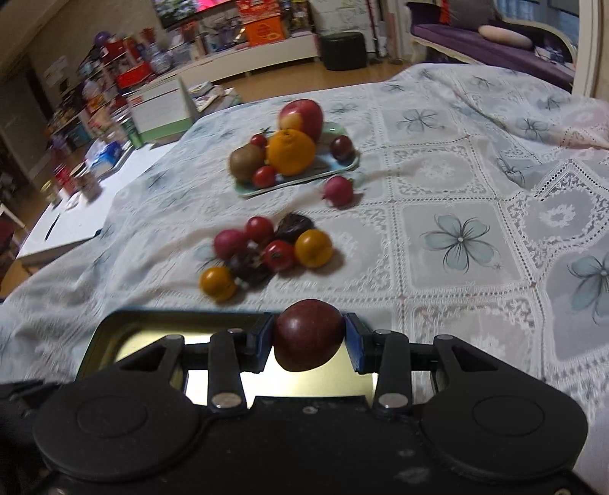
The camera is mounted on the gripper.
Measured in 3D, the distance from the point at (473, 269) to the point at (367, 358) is 8.0 inches.
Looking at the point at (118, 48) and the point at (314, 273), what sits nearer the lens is the point at (314, 273).
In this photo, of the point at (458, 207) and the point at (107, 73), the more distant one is the point at (107, 73).
